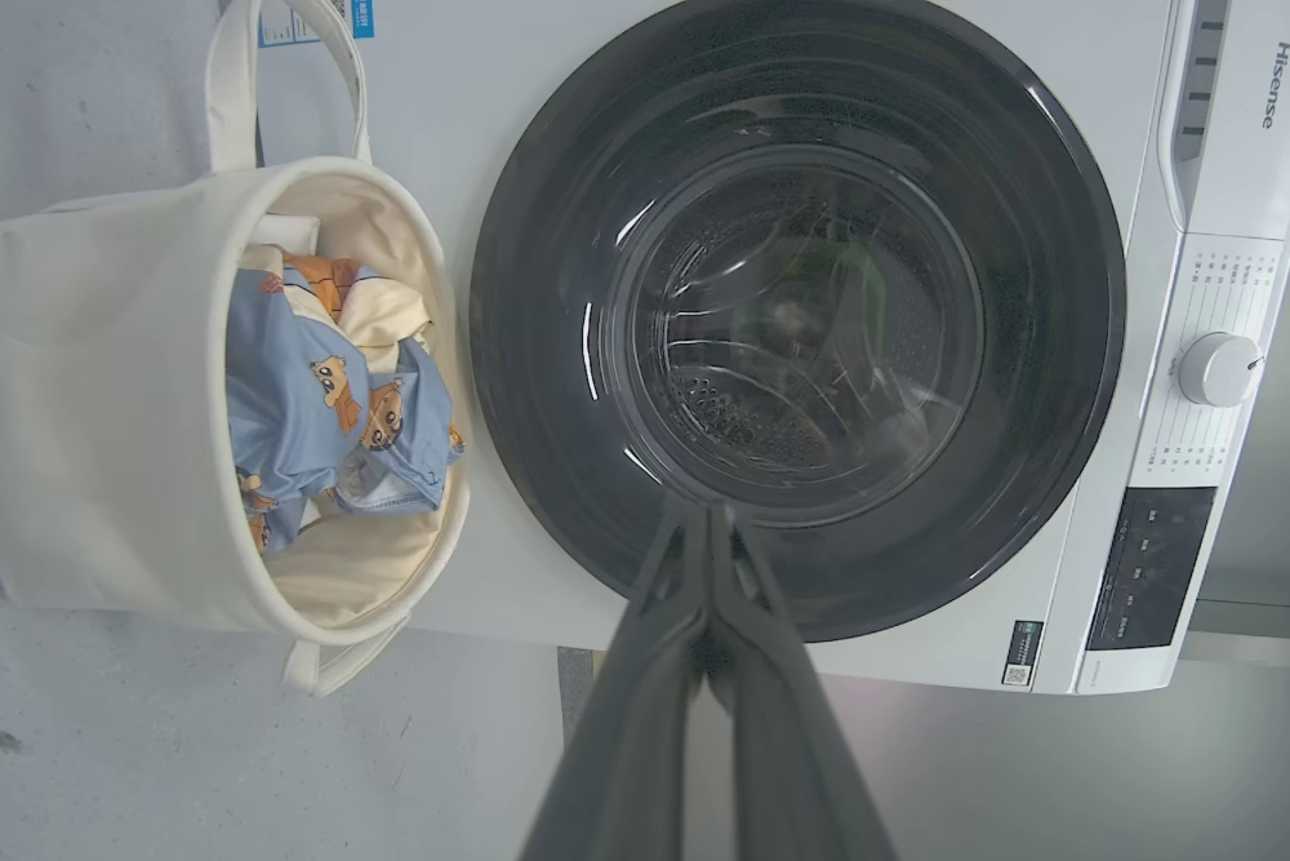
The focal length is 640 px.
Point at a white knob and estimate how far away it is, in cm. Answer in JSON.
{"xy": [1218, 372], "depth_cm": 45.4}
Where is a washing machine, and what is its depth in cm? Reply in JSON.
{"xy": [867, 240], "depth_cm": 49.2}
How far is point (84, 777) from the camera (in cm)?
42.1
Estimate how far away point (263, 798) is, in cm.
59.1
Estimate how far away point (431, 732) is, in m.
0.895
